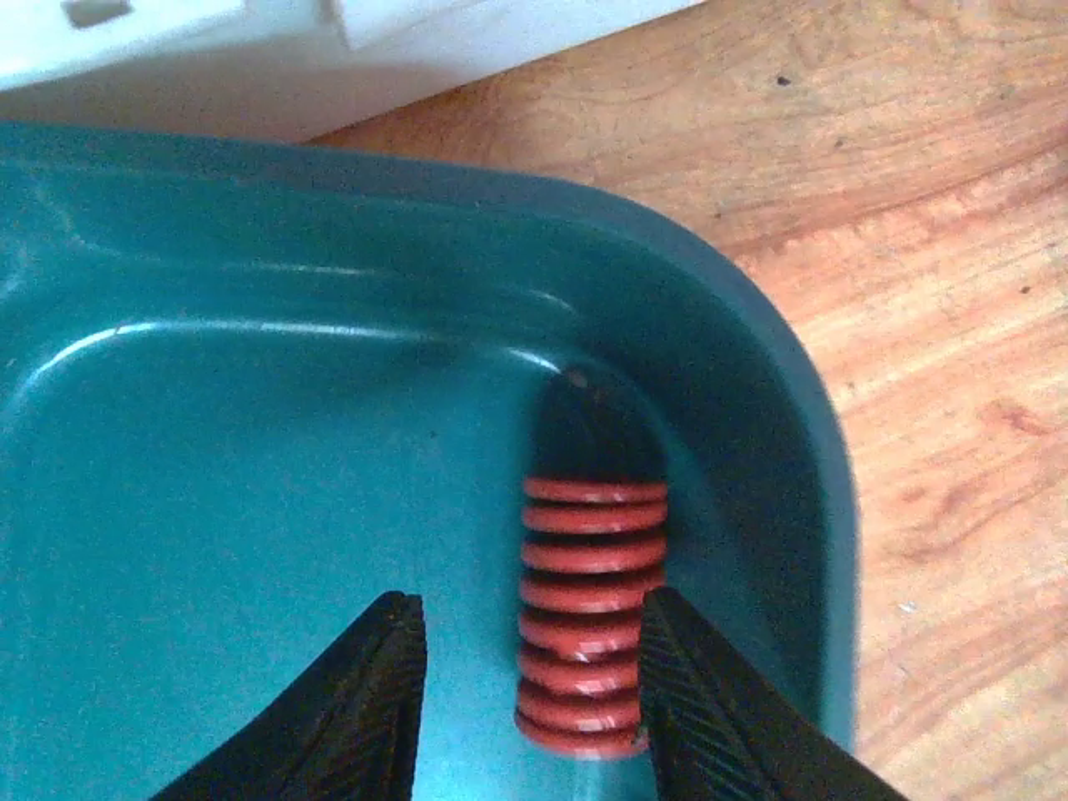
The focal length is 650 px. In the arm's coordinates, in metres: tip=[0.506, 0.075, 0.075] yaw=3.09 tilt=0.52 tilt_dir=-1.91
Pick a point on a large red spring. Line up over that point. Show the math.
Large red spring: pixel (594, 549)
Spot straight below the gripper: (501, 552)
Error right in the picture ≈ 0.016 m
Error up in the picture ≈ 0.005 m
Picture right, in the arm's axes = (cos(yaw), sin(yaw)) = (cos(3.09), sin(3.09)) = (-0.999, 0.052)
Picture up, in the arm's axes = (-sin(yaw), cos(yaw)) = (-0.052, -0.999)
Move = error right × picture right + error up × picture up = 0.016 × (-0.999, 0.052) + 0.005 × (-0.052, -0.999) = (-0.016, -0.004) m
New position = tip + move = (0.506, 0.075) + (-0.016, -0.004) = (0.490, 0.071) m
Length of the move = √((-0.016)² + (-0.004)²) = 0.016 m
Already lined up (within 0.02 m)? 0.016 < 0.02, so yes
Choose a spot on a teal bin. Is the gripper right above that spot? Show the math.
Teal bin: pixel (279, 357)
Spot straight below the gripper: (501, 552)
Error right in the picture ≈ -0.047 m
Error up in the picture ≈ 0.044 m
Picture right, in the arm's axes = (cos(yaw), sin(yaw)) = (cos(3.09), sin(3.09)) = (-0.999, 0.052)
Picture up, in the arm's axes = (-sin(yaw), cos(yaw)) = (-0.052, -0.999)
Move = error right × picture right + error up × picture up = -0.047 × (-0.999, 0.052) + 0.044 × (-0.052, -0.999) = (0.045, -0.046) m
New position = tip + move = (0.506, 0.075) + (0.045, -0.046) = (0.551, 0.029) m
Length of the move = √(0.045² + (-0.046)²) = 0.064 m
Lined up (within 0.02 m)? 0.064 ≥ 0.02, so no
